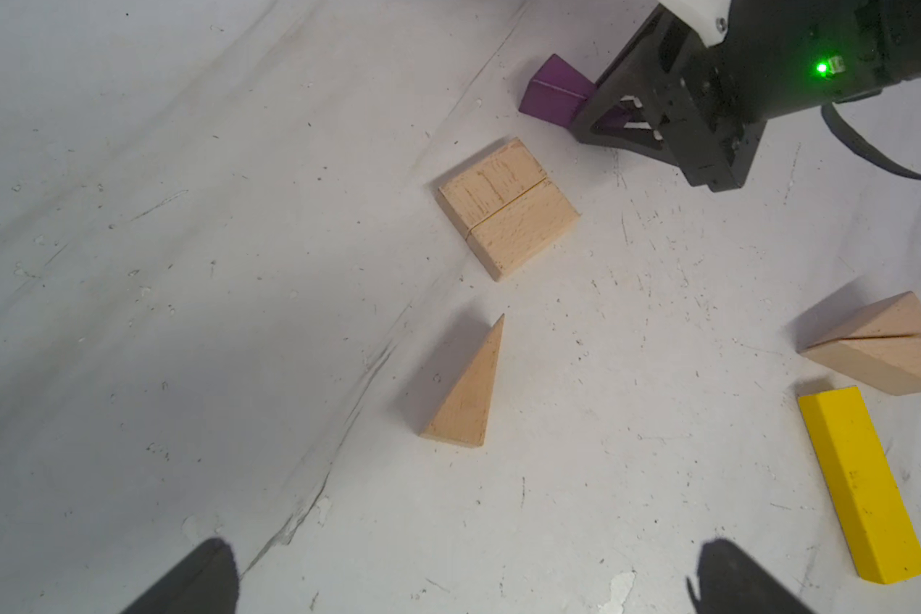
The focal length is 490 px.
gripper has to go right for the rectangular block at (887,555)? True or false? True.
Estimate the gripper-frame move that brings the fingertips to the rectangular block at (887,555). Right by 20.8 cm, down by 13.3 cm, forward by 10.0 cm.
